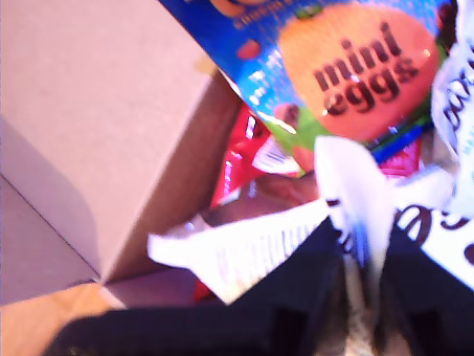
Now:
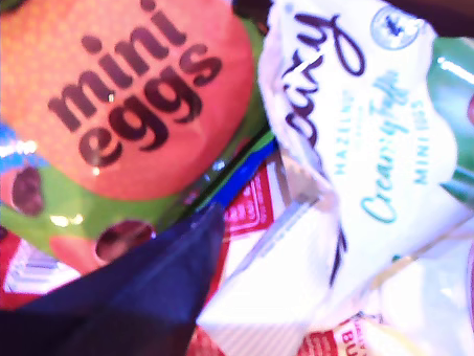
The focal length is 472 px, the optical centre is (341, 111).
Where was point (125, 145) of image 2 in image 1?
[349, 106]
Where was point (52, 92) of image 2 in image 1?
[317, 66]
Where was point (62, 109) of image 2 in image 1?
[320, 77]
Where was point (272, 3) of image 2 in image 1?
[460, 42]
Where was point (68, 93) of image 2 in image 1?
[326, 69]
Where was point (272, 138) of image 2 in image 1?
[430, 120]
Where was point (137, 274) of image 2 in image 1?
on the gripper
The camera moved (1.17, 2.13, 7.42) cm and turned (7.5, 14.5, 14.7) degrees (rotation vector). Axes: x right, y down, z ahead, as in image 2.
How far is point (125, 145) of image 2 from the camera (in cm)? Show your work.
Match in image 1: (349, 106)
Lens distortion: small
Without the rotation = (349, 106) rotated by (-7.5, -14.5, -14.7) degrees = (235, 182)
Parallax in x = 235 - 125 = 110 px
Pixels from centre = 235 - 341 = -106 px
Depth = (focal length × move right - pixels from centre × move ahead) / parallax = (472 × 1.17 - (-106) × 7.42) / 110 = (552.24 - (-786.52)) / 110 = 1338.76 / 110 = 12.2 cm
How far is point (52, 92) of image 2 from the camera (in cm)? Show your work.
Match in image 1: (317, 66)
Lens distortion: small
Without the rotation = (317, 66) rotated by (-7.5, -14.5, -14.7) degrees = (191, 151)
Parallax in x = 191 - 52 = 139 px
Pixels from centre = 191 - 341 = -150 px
Depth = (focal length × move right - pixels from centre × move ahead) / parallax = (472 × 1.17 - (-150) × 7.42) / 139 = (552.24 - (-1113)) / 139 = 1665.24 / 139 = 12.0 cm
